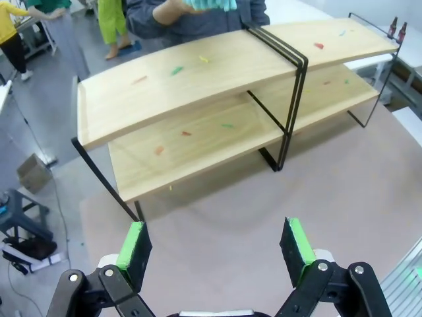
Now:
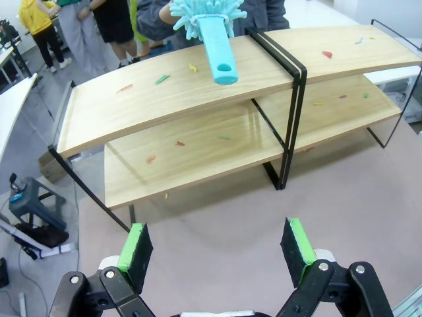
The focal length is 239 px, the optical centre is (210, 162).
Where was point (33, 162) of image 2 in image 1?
[12, 173]
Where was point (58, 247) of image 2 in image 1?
[48, 259]
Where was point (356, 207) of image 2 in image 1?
[347, 181]
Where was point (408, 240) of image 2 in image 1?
[397, 206]
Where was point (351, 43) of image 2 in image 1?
[336, 36]
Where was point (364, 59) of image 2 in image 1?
[350, 49]
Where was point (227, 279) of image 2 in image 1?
[243, 259]
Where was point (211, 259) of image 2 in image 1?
[224, 242]
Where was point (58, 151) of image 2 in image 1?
[81, 144]
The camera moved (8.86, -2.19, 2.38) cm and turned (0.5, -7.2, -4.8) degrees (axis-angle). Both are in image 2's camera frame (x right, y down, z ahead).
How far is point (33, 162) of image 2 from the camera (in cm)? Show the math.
In image 1: (12, 173)
Lens distortion: too large to triangulate
Depth by eye: about 203.8 cm
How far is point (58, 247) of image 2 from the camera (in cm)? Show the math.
In image 1: (48, 259)
Lens distortion: too large to triangulate
Depth by eye: about 145.9 cm
